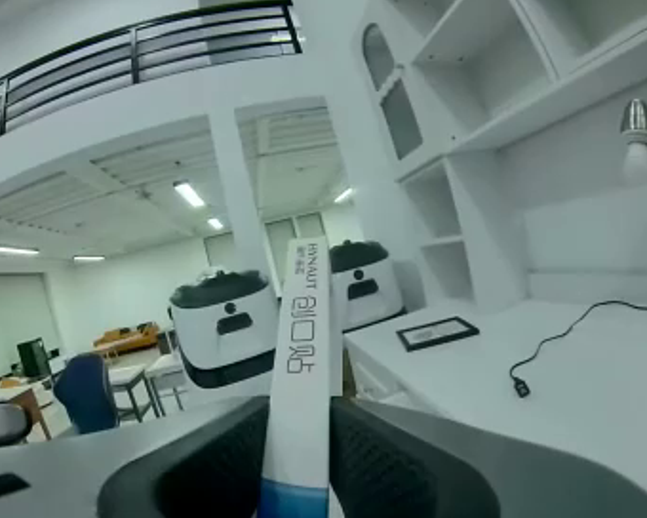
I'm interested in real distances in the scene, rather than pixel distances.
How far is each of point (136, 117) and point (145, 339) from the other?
4.533 metres

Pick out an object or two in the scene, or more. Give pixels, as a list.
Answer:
- box [297, 400]

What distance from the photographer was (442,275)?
1049 mm

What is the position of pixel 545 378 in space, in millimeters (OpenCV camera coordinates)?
(391, 206, 420)

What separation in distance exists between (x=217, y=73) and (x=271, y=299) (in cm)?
187.5

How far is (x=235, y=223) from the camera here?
2.031m

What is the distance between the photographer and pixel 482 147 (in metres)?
0.767

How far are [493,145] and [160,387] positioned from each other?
8.220 feet

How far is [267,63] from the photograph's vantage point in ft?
6.743

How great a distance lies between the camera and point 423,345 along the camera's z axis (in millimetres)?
713

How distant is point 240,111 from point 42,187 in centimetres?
244.2

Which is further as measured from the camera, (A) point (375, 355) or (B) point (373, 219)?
(B) point (373, 219)

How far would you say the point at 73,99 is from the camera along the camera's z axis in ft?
6.123

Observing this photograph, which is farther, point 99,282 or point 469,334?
point 99,282

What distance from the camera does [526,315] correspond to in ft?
2.355

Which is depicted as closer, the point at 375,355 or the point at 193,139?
the point at 375,355

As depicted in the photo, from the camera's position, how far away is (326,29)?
5.638 feet

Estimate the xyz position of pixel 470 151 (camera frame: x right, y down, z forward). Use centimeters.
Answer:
(44.5, -32.0, 79.1)
